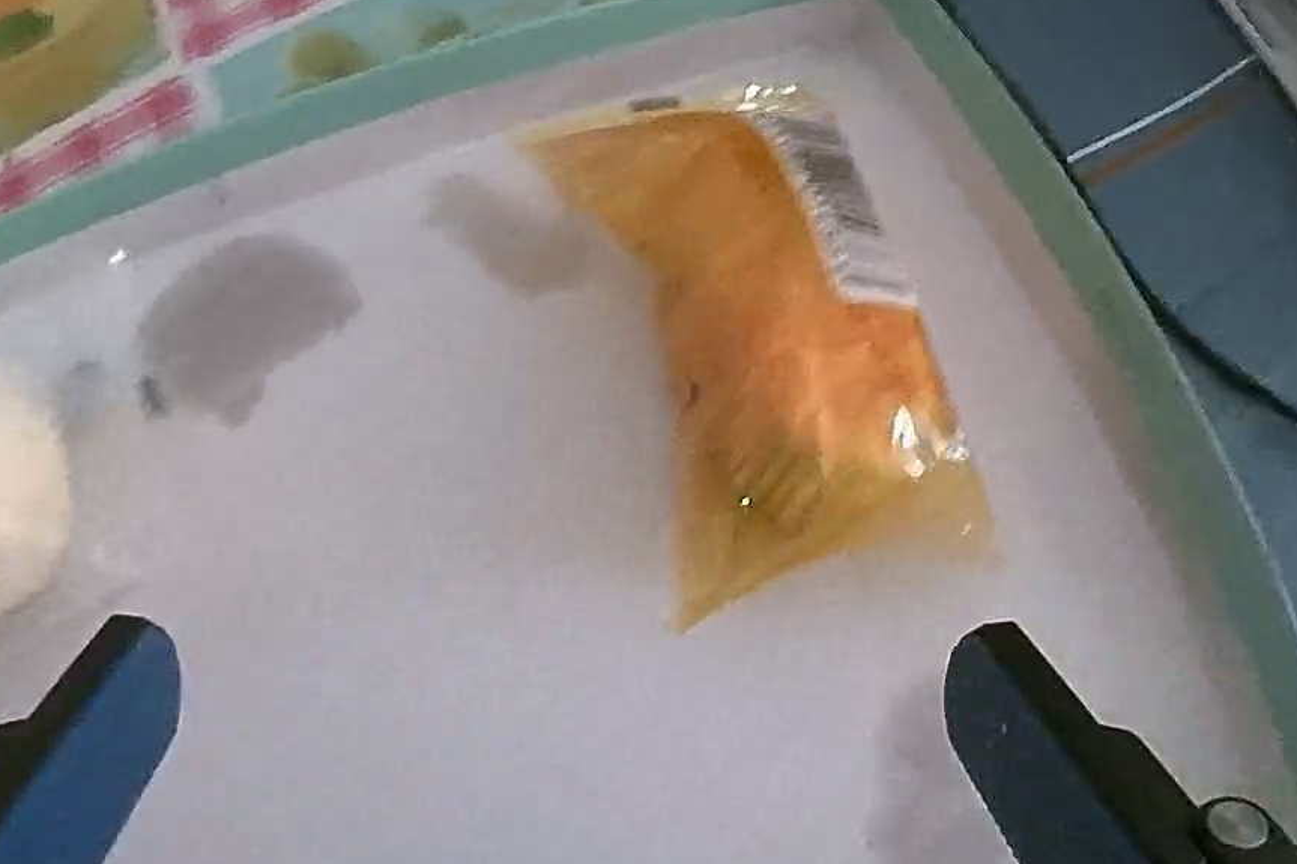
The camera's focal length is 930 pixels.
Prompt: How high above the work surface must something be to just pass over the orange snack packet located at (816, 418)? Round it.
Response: Approx. 5 centimeters.

